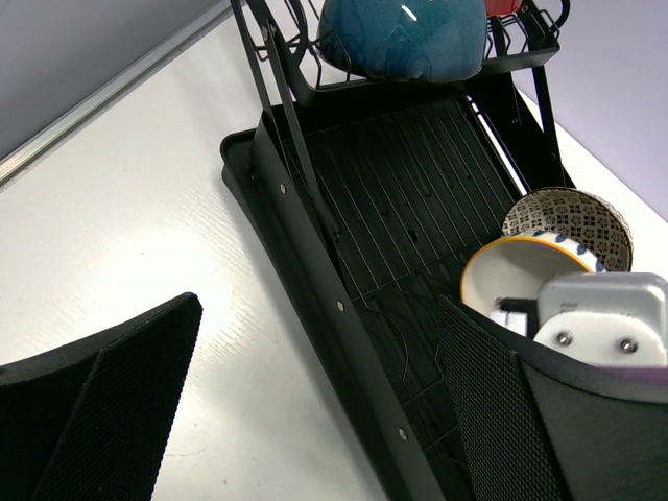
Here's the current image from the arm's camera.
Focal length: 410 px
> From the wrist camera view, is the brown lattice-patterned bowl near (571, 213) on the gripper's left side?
nope
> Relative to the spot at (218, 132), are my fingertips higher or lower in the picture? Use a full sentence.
In the picture, the fingertips appear lower than the spot at (218, 132).
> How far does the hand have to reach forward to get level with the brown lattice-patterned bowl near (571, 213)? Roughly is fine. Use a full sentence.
Along where the gripper points, the separation between its tips and the brown lattice-patterned bowl near (571, 213) is 18 cm.
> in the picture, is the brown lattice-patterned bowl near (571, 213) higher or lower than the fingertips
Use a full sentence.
In the picture, the brown lattice-patterned bowl near (571, 213) appears higher than the fingertips.
